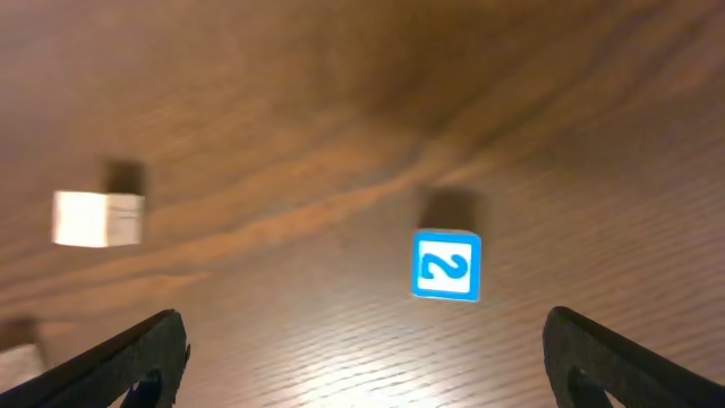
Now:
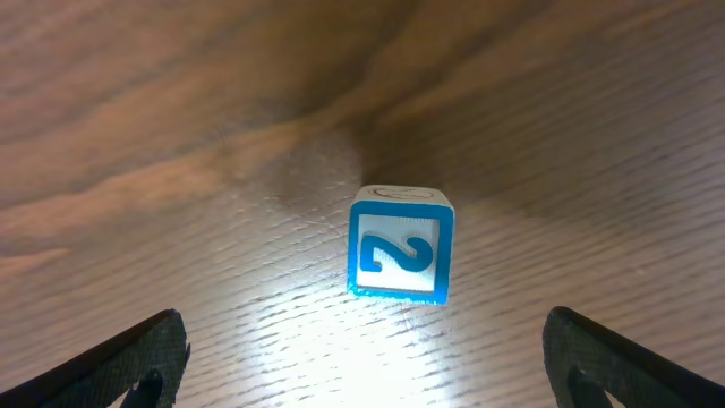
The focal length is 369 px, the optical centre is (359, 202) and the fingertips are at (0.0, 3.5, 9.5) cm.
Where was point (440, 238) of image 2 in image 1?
[472, 256]
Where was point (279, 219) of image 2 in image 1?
[360, 250]
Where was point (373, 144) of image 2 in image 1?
[425, 201]
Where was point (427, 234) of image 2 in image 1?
[464, 253]
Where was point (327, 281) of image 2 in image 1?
[393, 291]
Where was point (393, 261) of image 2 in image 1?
[442, 272]
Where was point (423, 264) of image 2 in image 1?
[461, 273]
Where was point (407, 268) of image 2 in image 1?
[451, 276]
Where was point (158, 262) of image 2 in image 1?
[275, 281]
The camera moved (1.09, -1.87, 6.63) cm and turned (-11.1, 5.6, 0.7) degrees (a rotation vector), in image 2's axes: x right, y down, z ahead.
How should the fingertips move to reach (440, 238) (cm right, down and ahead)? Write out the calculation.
Match in image 1: (472, 256)
Lens distortion: small
Without the rotation = (472, 256) rotated by (11.1, -5.6, -0.7) degrees = (433, 183)
Parallax in y = 183 - 238 = -55 px
Pixels from centre = 183 - 202 = -19 px
Depth = (focal length × move down - pixels from centre × move ahead) / parallax = (369 × (-1.87) - (-19) × 6.63) / (-55) = (-690.03 - (-125.97)) / (-55) = -564.06 / (-55) = 10.3 cm
Right of the camera = (x - centre x) × depth / focal length = (440 - 359) × 10.3 / 369 = 2.3 cm
Down from the camera = (y - centre y) × depth / focal length = (238 - 202) × 10.3 / 369 = 1.0 cm
Offset = (right, down, depth) - fingertips = (2.3, 1.0, 10.3) - (0.0, 3.5, 9.5) = (2.3, -2.5, 0.8) cm
Between the fingers? no
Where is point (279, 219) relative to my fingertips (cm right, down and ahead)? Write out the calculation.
Match in image 1: (360, 250)
Lens distortion: small
Without the rotation = (360, 250) rotated by (11.1, -5.6, -0.7) degrees = (324, 178)
Parallax in x = 324 - 279 = 45 px
Pixels from centre = 324 - 359 = -35 px
Depth = (focal length × move right - pixels from centre × move ahead) / parallax = (369 × 1.09 - (-35) × 6.63) / 45 = (402.21 - (-232.05)) / 45 = 634.26 / 45 = 14.1 cm
Right of the camera = (x - centre x) × depth / focal length = (279 - 359) × 14.1 / 369 = -3.1 cm
Down from the camera = (y - centre y) × depth / focal length = (219 - 202) × 14.1 / 369 = 0.6 cm
Offset = (right, down, depth) - fingertips = (-3.1, 0.6, 14.1) - (0.0, 3.5, 9.5) = (-3.1, -2.9, 4.6) cm
Between the fingers? no
